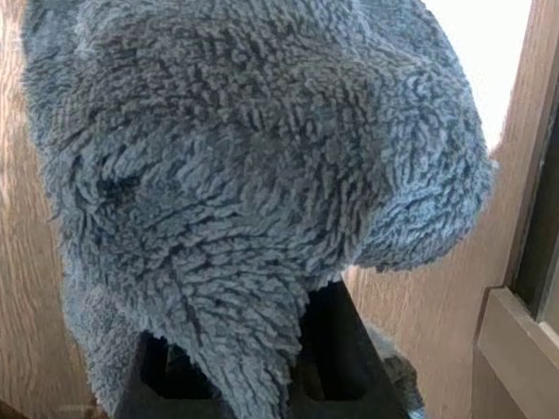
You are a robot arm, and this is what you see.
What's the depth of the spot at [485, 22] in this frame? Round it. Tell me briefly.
0.45 m from the camera.
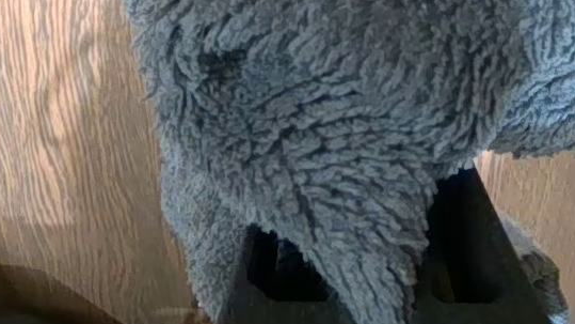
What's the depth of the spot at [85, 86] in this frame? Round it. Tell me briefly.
0.48 m from the camera.
